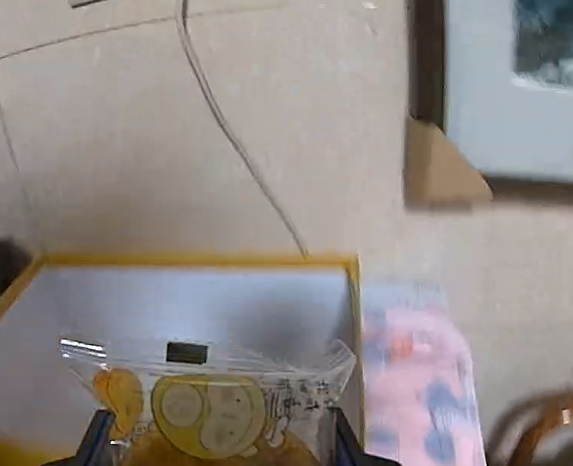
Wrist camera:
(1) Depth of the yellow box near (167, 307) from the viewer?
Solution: 44.6 cm
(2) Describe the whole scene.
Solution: A clear plastic packet with yellow cartoon pictures is at the gripper, in front of a white box or panel with yellow edges. Behind it is a pale tiled wall with a cable running down it and part of a framed picture. A pink patterned cloth is on the right.
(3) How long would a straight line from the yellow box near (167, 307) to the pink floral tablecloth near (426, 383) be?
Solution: 26.5 cm
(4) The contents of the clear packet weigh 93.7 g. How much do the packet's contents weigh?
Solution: 93.7 g
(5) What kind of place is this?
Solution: Indoors, by a pale tiled wall
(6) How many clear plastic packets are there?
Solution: There is one clear plastic packet.
